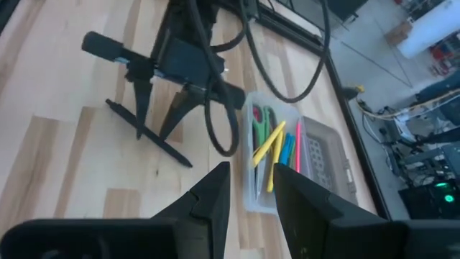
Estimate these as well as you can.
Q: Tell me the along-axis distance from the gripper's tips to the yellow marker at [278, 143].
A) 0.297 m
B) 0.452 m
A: A) 0.297 m
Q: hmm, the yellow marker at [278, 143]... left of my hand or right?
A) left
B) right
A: B) right
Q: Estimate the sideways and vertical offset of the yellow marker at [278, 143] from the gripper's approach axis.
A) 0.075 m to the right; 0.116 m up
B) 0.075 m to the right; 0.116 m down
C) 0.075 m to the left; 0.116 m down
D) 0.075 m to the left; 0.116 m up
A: B) 0.075 m to the right; 0.116 m down
